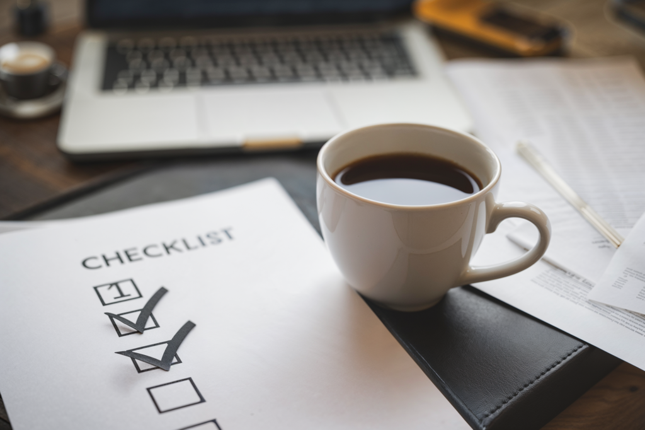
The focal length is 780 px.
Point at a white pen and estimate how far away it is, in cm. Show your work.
Location: (568, 192)
Endpoints: (518, 142), (620, 245)
Span in the image = √((620 − 518)² + (245 − 142)²) = 145 px
Physical span ≈ 9.5 cm
Depth = focal length × physical span / span in the image = 780 × 9.5 / 145 = 51.1 cm
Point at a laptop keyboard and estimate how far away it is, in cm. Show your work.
Location: (252, 60)
Endpoints: (105, 65), (407, 55)
Span in the image = √((407 − 105)² + (65 − 55)²) = 302 px
Physical span ≈ 25.0 cm
Depth = focal length × physical span / span in the image = 780 × 25.0 / 302 = 64.6 cm
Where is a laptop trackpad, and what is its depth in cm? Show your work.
Location: (270, 115)
Endpoints: (203, 111), (336, 116)
Span in the image = √((336 − 203)² + (116 − 111)²) = 133 px
Physical span ≈ 10.0 cm
Depth = focal length × physical span / span in the image = 780 × 10.0 / 133 = 58.6 cm
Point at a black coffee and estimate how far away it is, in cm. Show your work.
Location: (408, 180)
Endpoints: (334, 176), (480, 184)
Span in the image = √((480 − 334)² + (184 − 176)²) = 146 px
Physical span ≈ 8.2 cm
Depth = focal length × physical span / span in the image = 780 × 8.2 / 146 = 43.8 cm
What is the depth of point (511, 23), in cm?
71.5
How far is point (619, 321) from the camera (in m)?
0.421
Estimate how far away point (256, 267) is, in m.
0.447
